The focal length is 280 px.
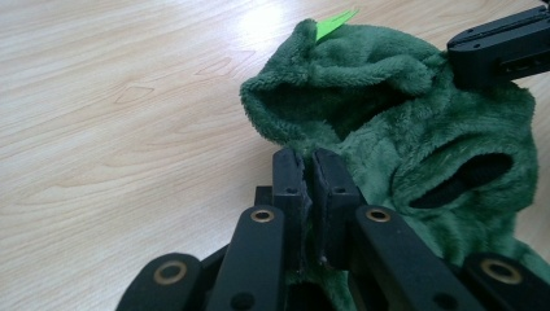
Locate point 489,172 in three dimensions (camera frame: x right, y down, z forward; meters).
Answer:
(0.101, 0.008, 0.131)

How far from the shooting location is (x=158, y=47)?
10.24 inches

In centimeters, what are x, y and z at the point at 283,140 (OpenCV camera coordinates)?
(0.4, -0.7, 12.4)

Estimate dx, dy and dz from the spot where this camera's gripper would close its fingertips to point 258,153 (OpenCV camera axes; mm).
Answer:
(-22, -9, 98)

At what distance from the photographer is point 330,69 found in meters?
0.113

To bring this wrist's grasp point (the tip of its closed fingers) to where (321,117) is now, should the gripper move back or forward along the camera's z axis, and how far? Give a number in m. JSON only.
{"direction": "forward", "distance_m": 0.023}

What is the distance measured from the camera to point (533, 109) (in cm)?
14.0

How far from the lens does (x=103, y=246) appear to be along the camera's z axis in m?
0.169

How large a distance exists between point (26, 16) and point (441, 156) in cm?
36.7

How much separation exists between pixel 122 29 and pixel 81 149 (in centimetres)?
13.6

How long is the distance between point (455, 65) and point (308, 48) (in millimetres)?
77

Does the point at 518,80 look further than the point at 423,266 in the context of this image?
Yes

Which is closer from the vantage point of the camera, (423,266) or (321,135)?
(423,266)

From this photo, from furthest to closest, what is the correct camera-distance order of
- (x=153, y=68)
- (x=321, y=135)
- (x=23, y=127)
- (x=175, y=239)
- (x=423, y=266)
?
(x=153, y=68) > (x=23, y=127) > (x=175, y=239) > (x=321, y=135) > (x=423, y=266)

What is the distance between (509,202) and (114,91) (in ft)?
0.894

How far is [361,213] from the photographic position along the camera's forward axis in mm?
72

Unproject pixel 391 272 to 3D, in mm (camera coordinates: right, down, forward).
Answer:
(22, 22, 52)

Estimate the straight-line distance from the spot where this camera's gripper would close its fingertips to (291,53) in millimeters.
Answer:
52

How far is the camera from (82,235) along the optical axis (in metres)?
0.171

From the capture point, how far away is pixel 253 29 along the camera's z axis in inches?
11.22

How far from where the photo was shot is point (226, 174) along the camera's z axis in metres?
0.200

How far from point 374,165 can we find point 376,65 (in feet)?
0.148

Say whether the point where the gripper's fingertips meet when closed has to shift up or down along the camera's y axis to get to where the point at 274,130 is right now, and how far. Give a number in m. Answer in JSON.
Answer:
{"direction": "up", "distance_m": 0.018}

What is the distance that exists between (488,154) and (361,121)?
0.200 ft

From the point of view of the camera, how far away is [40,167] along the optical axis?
19.1 cm

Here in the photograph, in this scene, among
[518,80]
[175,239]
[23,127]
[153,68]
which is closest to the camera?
[175,239]
